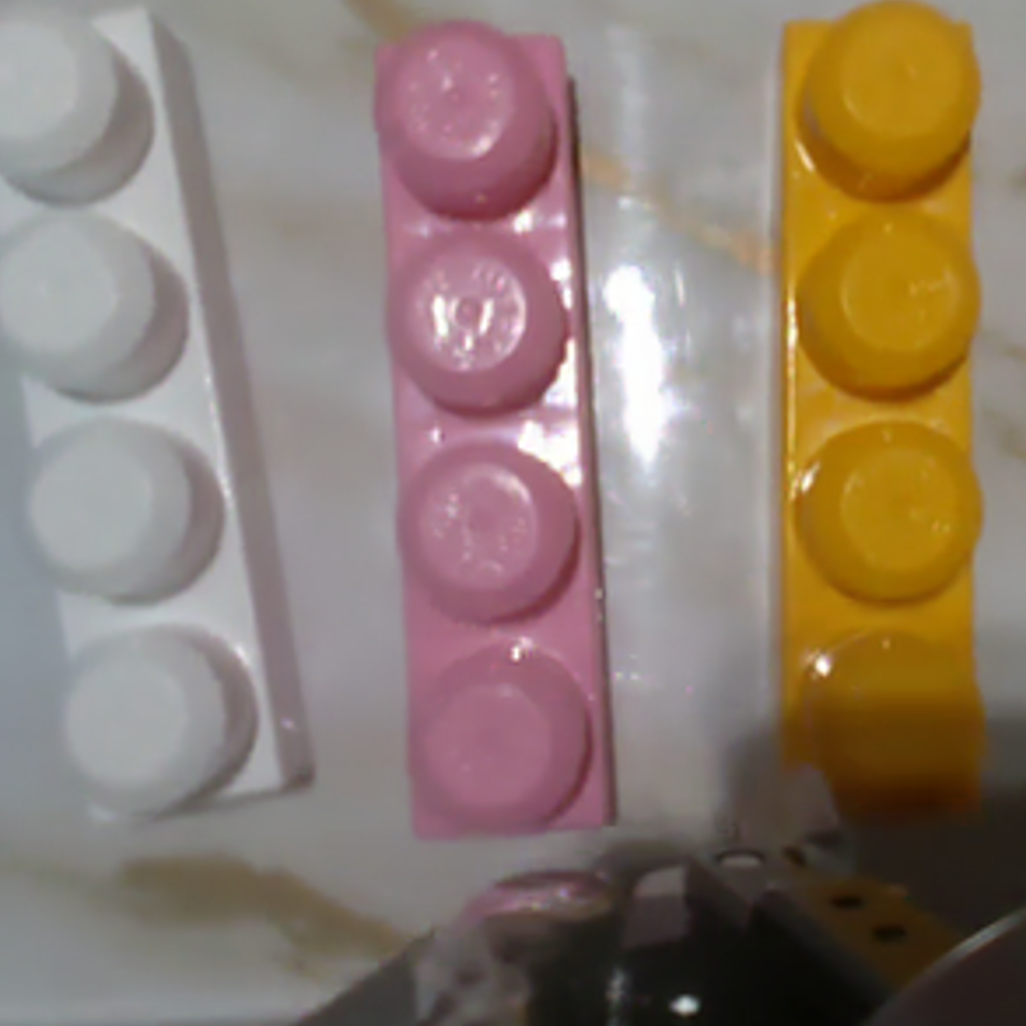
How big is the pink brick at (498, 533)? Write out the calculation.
Real size ≈ 12.2 cm
Edge pixels: (470, 27), (515, 832)
Size in pixels = √((515 - 470)² + (832 - 27)²) = 806 px
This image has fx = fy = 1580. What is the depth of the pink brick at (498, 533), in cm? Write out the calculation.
Depth = focal length × real size / size in pixels = 1580 × 12.2 / 806 = 23.9 cm
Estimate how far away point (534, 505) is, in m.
0.239
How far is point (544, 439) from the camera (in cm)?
25.4
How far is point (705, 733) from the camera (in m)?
0.274
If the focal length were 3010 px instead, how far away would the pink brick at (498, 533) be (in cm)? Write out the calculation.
Depth = focal length × real size / size in pixels = 3010 × 12.2 / 806 = 45.6 cm
